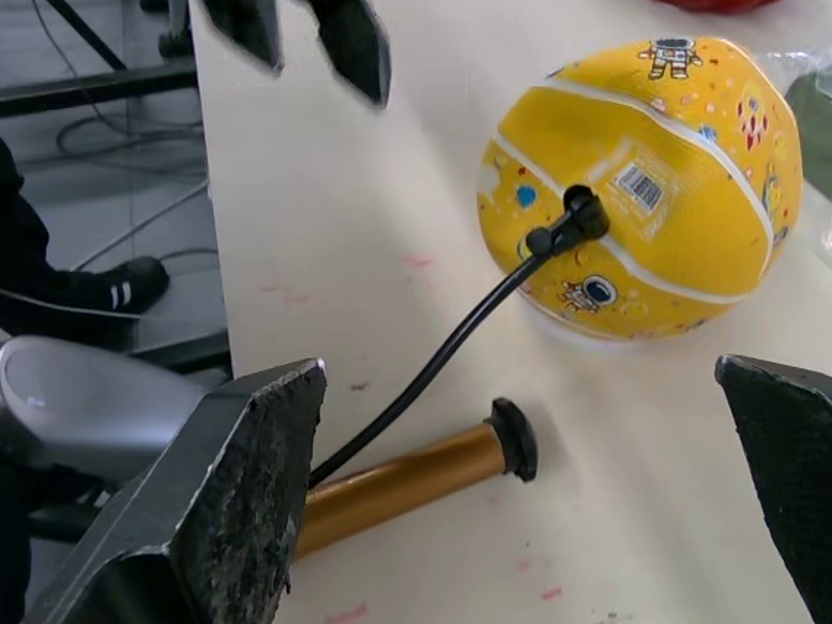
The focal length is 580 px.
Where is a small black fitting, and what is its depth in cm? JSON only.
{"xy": [508, 423], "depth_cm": 29.6}
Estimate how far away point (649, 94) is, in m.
0.250
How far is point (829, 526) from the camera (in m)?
0.072
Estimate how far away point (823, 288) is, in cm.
40.3
